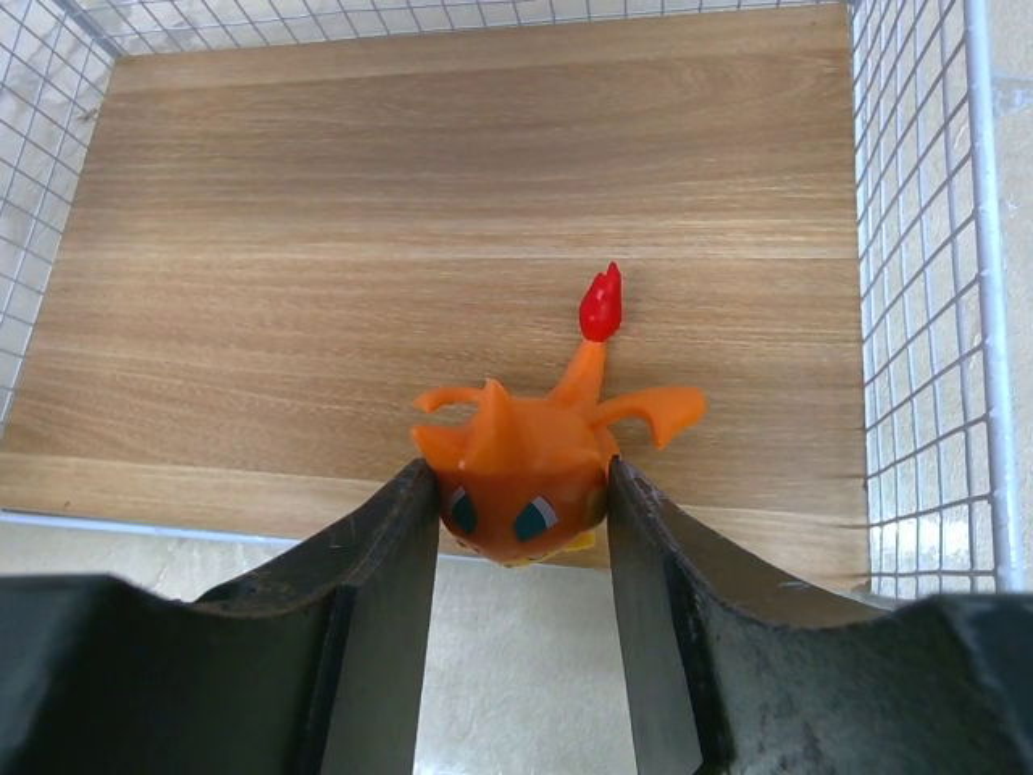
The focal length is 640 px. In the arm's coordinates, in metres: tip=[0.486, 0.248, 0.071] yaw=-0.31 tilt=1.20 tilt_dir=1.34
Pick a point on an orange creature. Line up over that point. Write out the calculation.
Orange creature: at (522, 472)
Where the gripper would land: (523, 473)
Offset right in the image ≈ 0.004 m
Offset up in the image ≈ -0.004 m
Image right, in the arm's axes = (cos(yaw), sin(yaw)) = (cos(-0.31), sin(-0.31)) = (0.952, -0.305)
Image up, in the arm's axes = (-sin(yaw), cos(yaw)) = (0.305, 0.952)
Move = offset right · image right + offset up · image up = 0.004 · (0.952, -0.305) + (-0.004) · (0.305, 0.952) = (0.003, -0.005) m
New position = tip + move = (0.486, 0.248) + (0.003, -0.005) = (0.489, 0.243) m
Length of the move = √(0.003² + (-0.005)²) = 0.006 m
Already lined up (within 0.02 m)? 0.006 < 0.02, so yes
